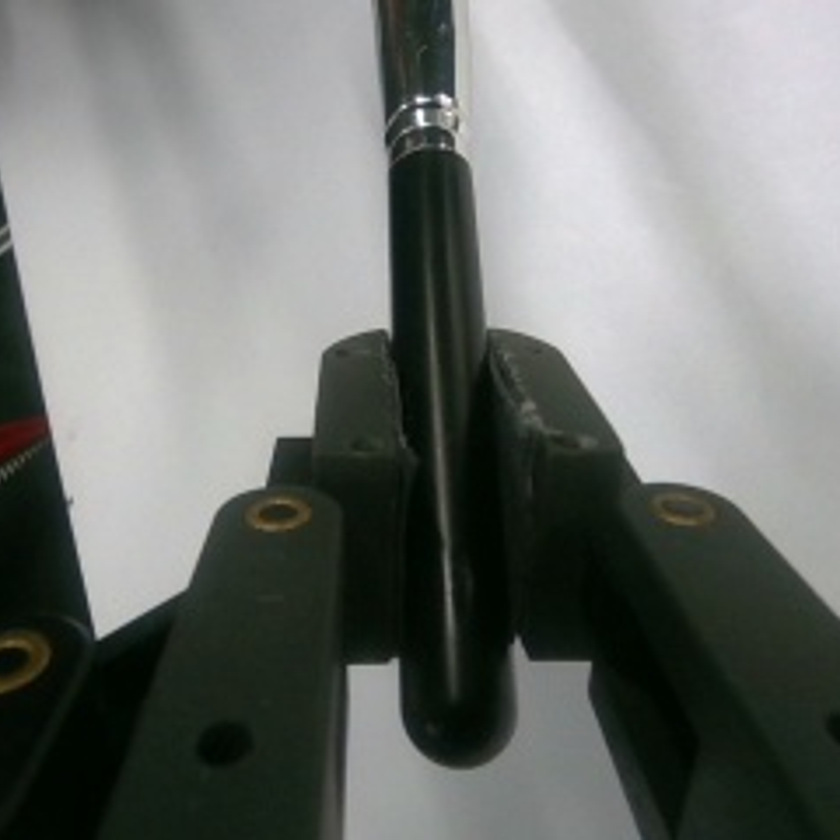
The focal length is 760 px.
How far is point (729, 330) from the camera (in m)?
0.149
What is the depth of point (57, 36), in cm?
28.6
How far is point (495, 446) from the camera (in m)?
0.086
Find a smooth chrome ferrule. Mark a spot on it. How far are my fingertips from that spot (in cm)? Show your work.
Where the fingertips would meet: pixel (440, 464), depth ≈ 11.2 cm
Smooth chrome ferrule: pixel (435, 89), depth ≈ 9.8 cm
Forward = object depth − fingertip depth = 9.8 − 11.2 = -1.4 cm
Right of the fingertips ≈ -0.2 cm
Down from the fingertips ≈ -4.9 cm
Straight-line distance = √(forward² + right² + down²) = √((-1.4)² + (-0.2)² + (-4.9)²) = 5.1 cm
